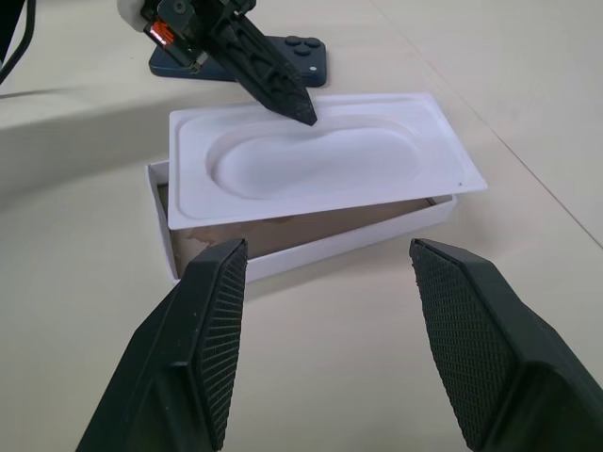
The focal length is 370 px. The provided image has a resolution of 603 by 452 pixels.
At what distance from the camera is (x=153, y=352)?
6.0 centimetres

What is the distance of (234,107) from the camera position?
229 millimetres

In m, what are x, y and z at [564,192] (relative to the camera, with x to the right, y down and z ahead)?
(0.182, -0.023, 0.249)

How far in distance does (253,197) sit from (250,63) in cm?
8.7

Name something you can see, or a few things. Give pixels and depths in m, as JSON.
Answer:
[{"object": "phone", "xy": [315, 62], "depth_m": 0.330}, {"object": "white box", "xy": [311, 247], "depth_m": 0.193}]

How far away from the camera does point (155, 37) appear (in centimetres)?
20.4

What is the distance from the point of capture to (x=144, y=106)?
0.298 metres

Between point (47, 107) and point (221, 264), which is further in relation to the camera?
point (47, 107)

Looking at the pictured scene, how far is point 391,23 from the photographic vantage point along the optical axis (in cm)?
41.4

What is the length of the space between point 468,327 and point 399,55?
357 millimetres

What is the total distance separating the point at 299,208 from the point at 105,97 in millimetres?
223

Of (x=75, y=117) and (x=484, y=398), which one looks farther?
(x=75, y=117)

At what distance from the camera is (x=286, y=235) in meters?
0.209

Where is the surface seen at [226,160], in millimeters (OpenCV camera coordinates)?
(-40, -37, 212)

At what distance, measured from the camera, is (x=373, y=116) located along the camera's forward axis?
0.767 feet

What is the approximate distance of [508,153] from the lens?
27.2 centimetres

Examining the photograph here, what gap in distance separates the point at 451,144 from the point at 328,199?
91mm

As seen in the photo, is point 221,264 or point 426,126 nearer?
point 221,264
